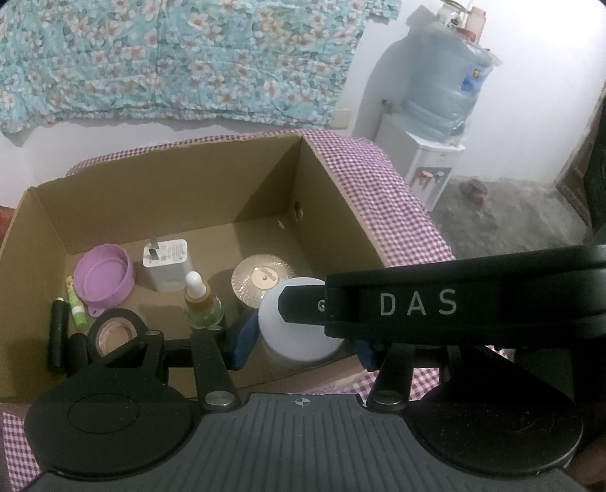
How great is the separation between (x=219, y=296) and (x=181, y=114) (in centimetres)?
73.1

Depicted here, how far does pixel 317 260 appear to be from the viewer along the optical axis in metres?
0.295

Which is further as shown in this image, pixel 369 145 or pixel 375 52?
pixel 375 52

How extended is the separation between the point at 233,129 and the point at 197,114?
0.467 ft

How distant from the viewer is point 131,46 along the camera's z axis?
522 millimetres

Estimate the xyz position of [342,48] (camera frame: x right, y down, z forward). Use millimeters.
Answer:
(119, -634, 730)

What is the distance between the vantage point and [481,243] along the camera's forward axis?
1.134 metres

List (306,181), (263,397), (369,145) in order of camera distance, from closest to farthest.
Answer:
(263,397) < (306,181) < (369,145)

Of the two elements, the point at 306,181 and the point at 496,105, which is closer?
the point at 306,181

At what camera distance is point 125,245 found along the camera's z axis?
282 millimetres

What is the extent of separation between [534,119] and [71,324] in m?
2.068

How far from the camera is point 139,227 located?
0.274m

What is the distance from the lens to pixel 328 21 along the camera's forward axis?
648mm

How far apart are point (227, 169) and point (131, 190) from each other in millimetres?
101

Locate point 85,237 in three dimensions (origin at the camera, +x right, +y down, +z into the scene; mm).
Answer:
(-245, -15, 249)

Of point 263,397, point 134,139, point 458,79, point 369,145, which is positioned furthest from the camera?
point 134,139

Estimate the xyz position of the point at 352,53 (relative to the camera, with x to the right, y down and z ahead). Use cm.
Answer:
(15.1, -62.6, 74.7)

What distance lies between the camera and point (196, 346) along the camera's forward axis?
88 millimetres

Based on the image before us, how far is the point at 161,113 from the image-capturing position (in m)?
0.725

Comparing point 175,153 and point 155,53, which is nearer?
point 175,153

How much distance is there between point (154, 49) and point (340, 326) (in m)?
0.863

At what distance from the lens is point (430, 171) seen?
950 mm

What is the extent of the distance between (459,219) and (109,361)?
1.400 m
